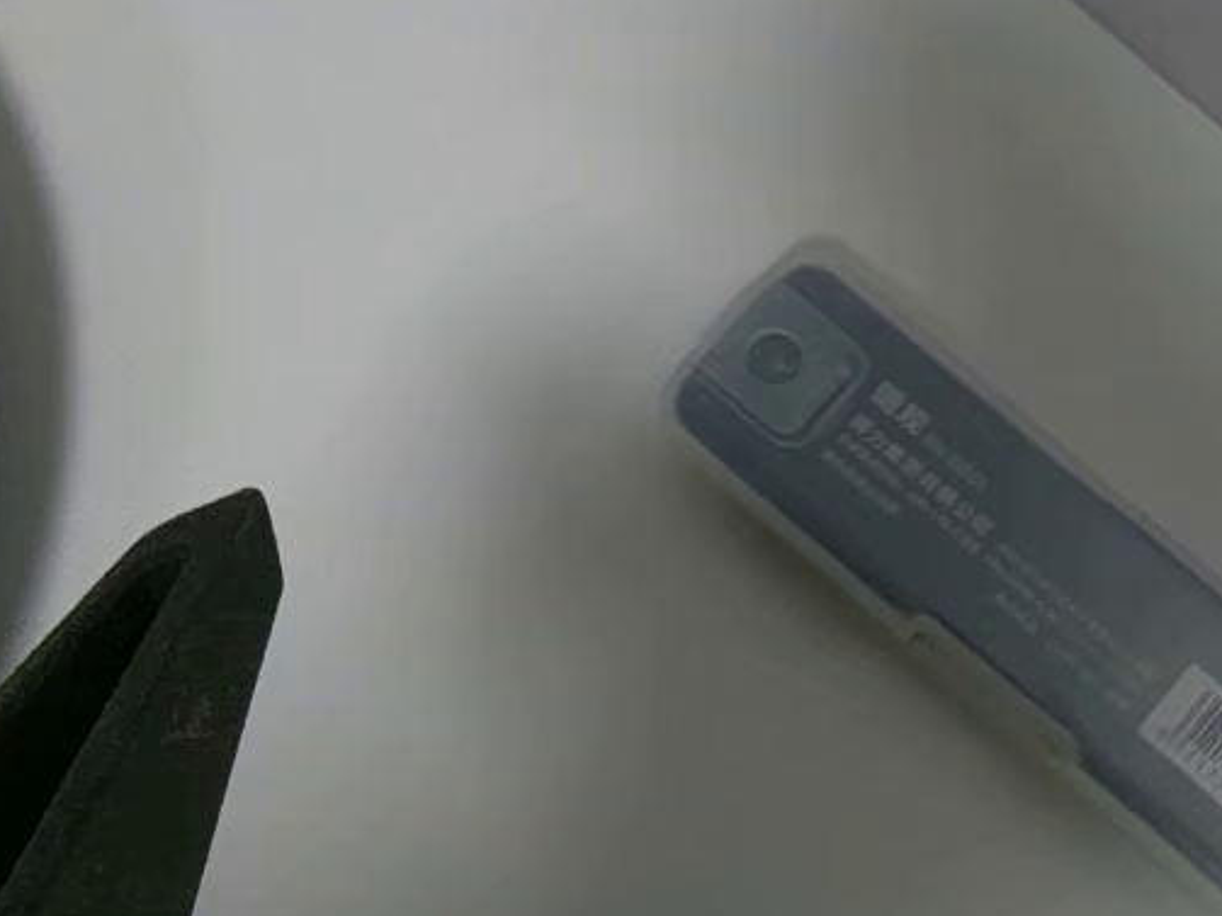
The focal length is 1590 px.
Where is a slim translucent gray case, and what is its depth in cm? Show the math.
Pixel: (1065, 618)
Endpoints: (984, 709), (1143, 526)
Span in the image = √((1143 − 984)² + (709 − 526)²) = 242 px
Actual span ≈ 3.4 cm
Distance from the camera = focal length × actual span / span in the image = 1590 × 3.4 / 242 = 22.3 cm
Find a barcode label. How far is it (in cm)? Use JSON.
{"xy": [1203, 727], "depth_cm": 21.3}
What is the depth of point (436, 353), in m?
0.245
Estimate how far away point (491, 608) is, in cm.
23.8
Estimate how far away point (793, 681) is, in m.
0.241
